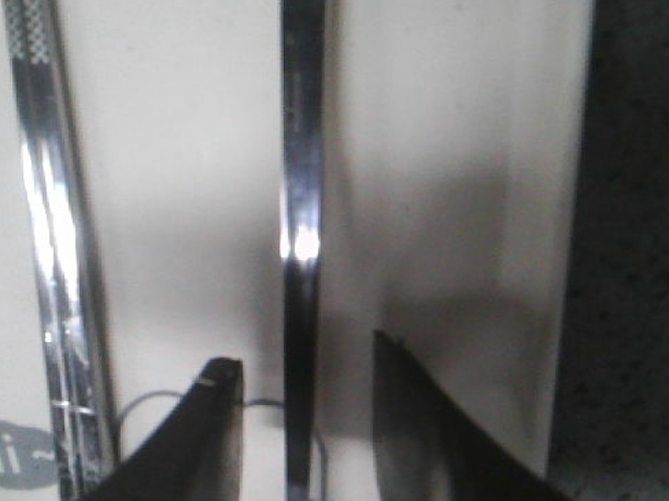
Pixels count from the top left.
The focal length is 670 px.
**If you measured straight from pixel (224, 11) to pixel (170, 262) with a ruler, what would you get, in cm? Just the number.**
4.9

**Can you tell how far pixel (609, 125) is from the camera, in cm? Just the number.**
11.3

**Which one's nearer, pixel (564, 32) or pixel (433, 318)?**
pixel (564, 32)

**Which is the far one, pixel (25, 229) or pixel (224, 11)?**
pixel (25, 229)

**What distance separates pixel (170, 262) from the camera, in cm? Just the number.**
13.3

**Given 20 centimeters, is pixel (388, 189) nearer the camera than that?**
yes

